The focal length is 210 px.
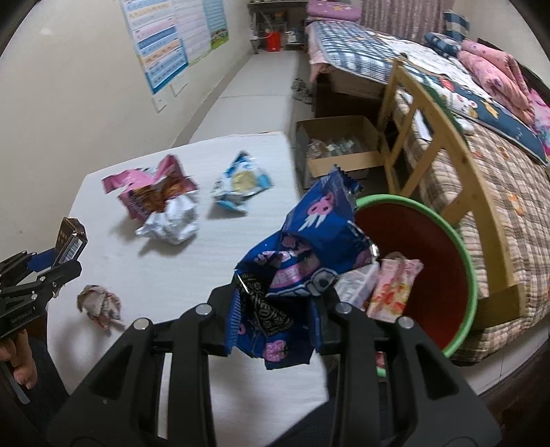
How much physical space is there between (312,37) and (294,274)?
63.35 inches

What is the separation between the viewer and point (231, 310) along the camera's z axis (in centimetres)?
8.0

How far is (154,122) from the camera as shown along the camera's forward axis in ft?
2.682

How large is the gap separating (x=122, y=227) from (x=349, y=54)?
0.864 metres

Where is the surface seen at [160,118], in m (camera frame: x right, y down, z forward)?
(-0.556, -0.483, 0.857)

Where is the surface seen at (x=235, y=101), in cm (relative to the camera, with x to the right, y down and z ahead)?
(-27.0, -81.3, 133.8)

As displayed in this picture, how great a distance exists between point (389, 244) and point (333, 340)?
0.311 metres

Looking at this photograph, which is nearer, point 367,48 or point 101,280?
point 101,280

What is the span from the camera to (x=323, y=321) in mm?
73

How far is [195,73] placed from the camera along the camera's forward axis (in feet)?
3.457

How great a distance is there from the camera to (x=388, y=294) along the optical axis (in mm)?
289

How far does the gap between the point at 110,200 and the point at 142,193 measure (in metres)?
0.180

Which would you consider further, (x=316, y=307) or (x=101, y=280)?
(x=101, y=280)

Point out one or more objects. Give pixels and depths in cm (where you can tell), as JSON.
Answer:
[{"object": "crumpled blue wrapper", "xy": [303, 248], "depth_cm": 8.7}, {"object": "green-rimmed bin", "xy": [471, 275]}]

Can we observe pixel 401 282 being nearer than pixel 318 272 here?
No

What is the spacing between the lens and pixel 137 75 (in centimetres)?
61.5

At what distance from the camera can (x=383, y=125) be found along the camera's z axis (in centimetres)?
70.1

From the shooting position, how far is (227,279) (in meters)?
0.255
